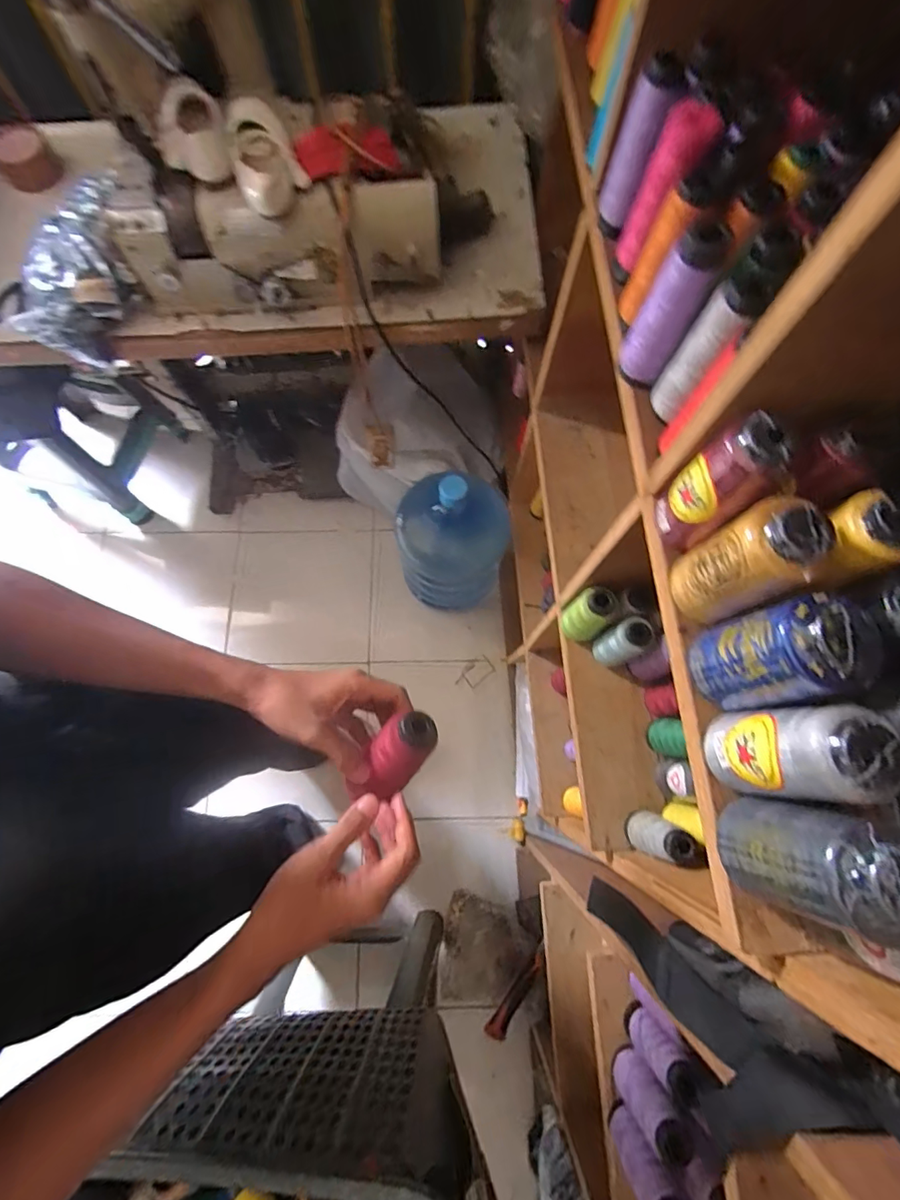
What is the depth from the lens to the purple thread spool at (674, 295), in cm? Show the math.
Opposite edges: (721, 223), (626, 381)
True size across the line of sight: about 13.9 cm
Apparent size = sqrt((721 - 626)^2 + (381 - 223)^2) = 184 px
Focal length: about 480 px
Distance from the camera = focal length * true size / apparent size = 480 * 13.9 / 184 = 36.3 cm
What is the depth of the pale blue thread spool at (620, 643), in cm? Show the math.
Opposite edges: (596, 661), (652, 624)
True size across the line of sight: about 8.5 cm
Apparent size = sqrt((652 - 596)^2 + (661 - 624)^2) = 67 px
Distance from the camera = focal length * true size / apparent size = 480 * 8.5 / 67 = 60.9 cm
